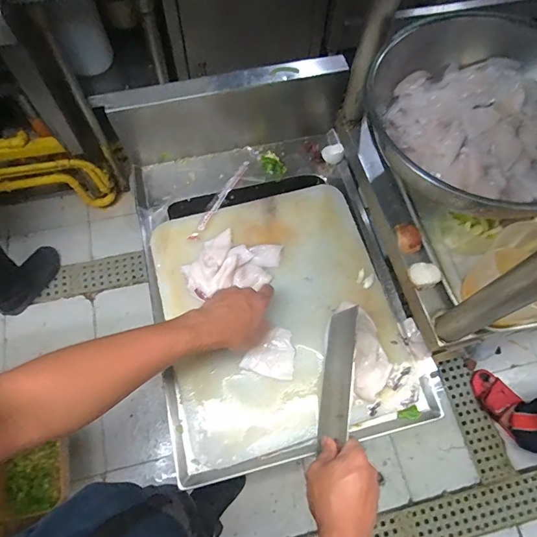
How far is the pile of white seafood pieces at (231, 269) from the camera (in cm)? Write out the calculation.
Edges: (181, 270), (281, 251)
Physical span ≈ 16.5 cm
Span in pixels = √((281 − 181)² + (270 − 251)²) = 102 px
Focal length ≈ 400 px
Distance = focal length × physical span / span in pixels = 400 × 16.5 / 102 = 64.7 cm
